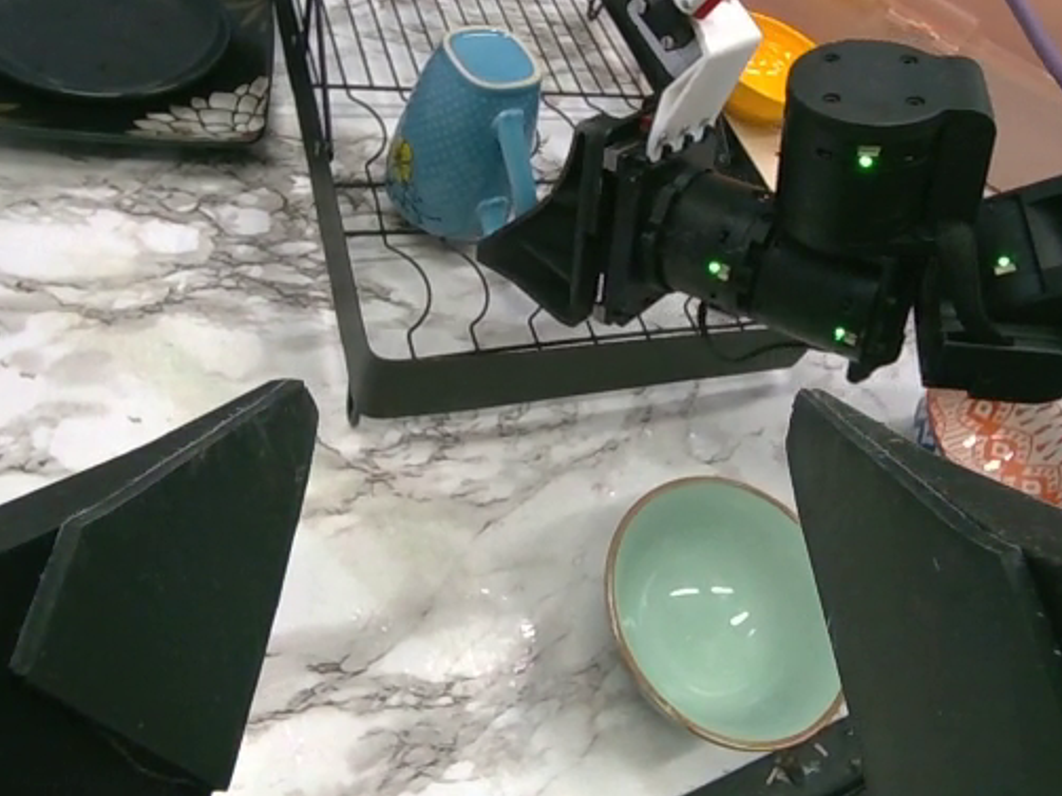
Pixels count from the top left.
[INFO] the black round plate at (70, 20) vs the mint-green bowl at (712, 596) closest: the mint-green bowl
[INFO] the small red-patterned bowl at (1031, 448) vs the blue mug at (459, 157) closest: the blue mug
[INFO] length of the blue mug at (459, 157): 11.9 centimeters
